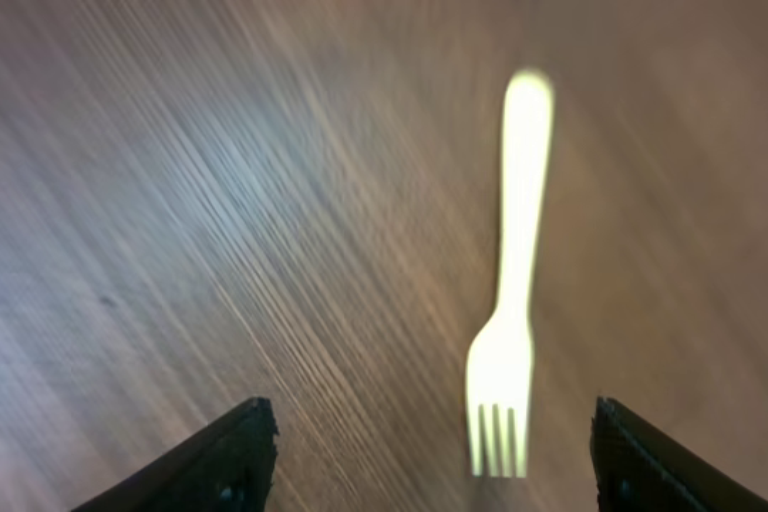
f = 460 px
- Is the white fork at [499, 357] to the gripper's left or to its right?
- right
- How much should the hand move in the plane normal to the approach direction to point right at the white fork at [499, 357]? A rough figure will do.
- right 2 cm; down 4 cm
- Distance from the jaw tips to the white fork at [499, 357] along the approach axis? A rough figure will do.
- 7 cm
